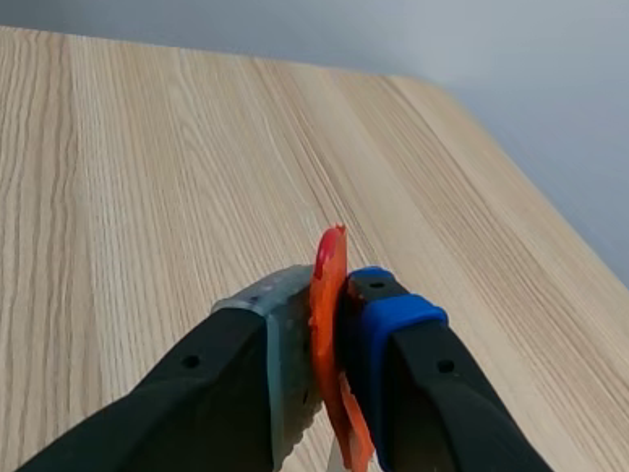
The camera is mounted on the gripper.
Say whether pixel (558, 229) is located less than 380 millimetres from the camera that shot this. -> No.
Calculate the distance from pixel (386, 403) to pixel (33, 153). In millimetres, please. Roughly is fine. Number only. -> 418
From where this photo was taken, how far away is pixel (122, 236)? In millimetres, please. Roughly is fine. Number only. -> 410
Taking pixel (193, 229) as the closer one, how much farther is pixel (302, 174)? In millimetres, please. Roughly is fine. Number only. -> 84
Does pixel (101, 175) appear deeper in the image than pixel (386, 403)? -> Yes.
